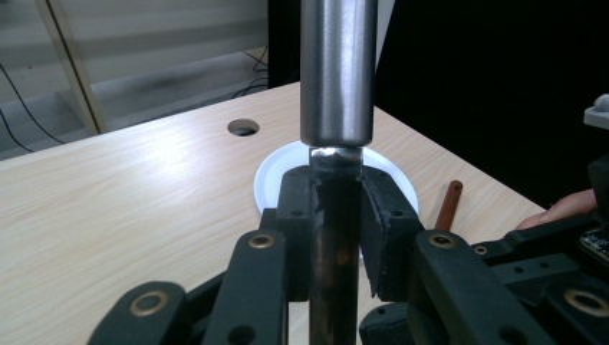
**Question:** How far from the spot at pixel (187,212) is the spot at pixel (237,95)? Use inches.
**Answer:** That's roughly 62.1 in.

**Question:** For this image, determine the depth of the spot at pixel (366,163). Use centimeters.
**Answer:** I'd say 43.8 cm.

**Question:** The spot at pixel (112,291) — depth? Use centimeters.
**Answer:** It's about 27.9 cm away.

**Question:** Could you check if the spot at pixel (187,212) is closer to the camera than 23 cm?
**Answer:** no

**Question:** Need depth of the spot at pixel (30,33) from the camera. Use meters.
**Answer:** The depth is 1.072 m.

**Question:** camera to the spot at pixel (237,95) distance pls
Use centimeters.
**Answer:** Depth: 182.8 cm.

